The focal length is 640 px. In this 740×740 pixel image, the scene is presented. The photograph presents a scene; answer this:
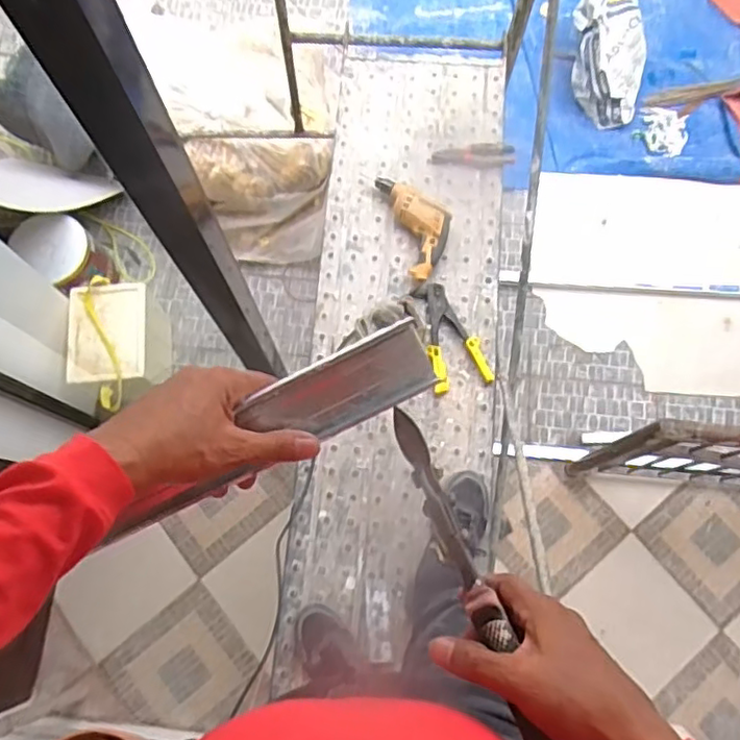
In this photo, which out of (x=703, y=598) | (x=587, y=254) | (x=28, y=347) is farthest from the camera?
(x=587, y=254)

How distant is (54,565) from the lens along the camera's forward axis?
1.118 feet

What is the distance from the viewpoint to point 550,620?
15.60 inches

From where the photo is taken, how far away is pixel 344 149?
5.392ft

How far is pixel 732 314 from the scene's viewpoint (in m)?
2.434

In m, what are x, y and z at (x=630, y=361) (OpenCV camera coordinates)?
(0.986, -0.034, 2.437)

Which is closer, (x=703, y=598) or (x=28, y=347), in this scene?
(x=28, y=347)

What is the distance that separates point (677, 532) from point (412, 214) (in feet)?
5.060

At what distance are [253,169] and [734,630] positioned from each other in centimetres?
232.2

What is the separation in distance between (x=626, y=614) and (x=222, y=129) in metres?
2.193

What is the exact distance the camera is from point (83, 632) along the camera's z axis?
2.159 meters

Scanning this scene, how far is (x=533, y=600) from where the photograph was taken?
0.405 m

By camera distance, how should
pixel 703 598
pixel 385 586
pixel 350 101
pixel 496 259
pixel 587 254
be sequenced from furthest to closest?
pixel 587 254, pixel 703 598, pixel 350 101, pixel 496 259, pixel 385 586

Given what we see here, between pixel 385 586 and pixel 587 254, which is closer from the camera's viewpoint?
pixel 385 586

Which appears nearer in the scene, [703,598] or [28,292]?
[28,292]

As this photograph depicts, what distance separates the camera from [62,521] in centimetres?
33.8

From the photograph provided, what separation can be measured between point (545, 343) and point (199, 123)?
1509 mm

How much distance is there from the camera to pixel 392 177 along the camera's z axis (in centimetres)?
161.7

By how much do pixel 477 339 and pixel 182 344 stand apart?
55.69 inches

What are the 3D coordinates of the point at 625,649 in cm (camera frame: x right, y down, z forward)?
(86.8, 94.9, 218.0)

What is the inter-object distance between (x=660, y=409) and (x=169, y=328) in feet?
6.266

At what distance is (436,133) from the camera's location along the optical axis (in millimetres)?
1645

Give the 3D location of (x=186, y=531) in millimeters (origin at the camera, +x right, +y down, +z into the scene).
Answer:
(-647, 566, 2260)
